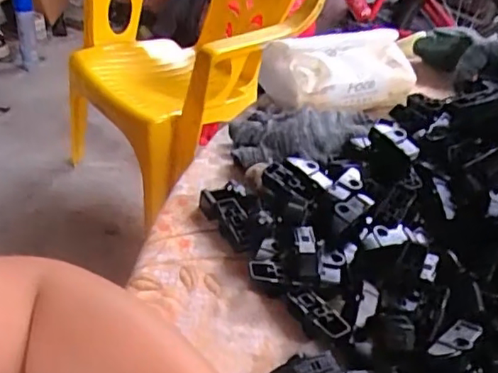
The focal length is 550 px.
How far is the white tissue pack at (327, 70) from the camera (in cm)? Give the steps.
Edge pixels: (258, 82), (411, 66)
True size ≈ 16.3 cm
Apparent size = √((411 − 258)² + (82 − 66)²) = 154 px
Depth = focal length × true size / apparent size = 550 × 16.3 / 154 = 58.2 cm
